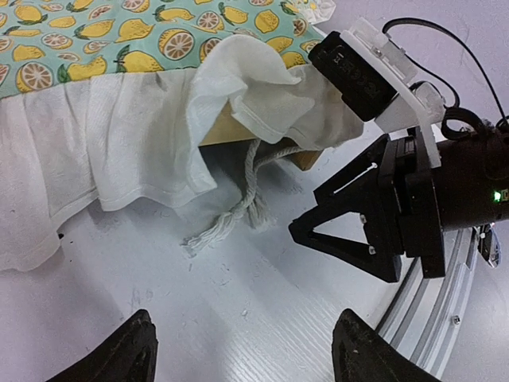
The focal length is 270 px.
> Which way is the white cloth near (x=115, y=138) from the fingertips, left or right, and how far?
Left by 61 millimeters.
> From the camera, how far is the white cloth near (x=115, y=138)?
About 117 millimeters.
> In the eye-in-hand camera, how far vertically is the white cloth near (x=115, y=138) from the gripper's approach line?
Up by 58 millimeters.
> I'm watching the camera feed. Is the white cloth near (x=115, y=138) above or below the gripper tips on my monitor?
Above.
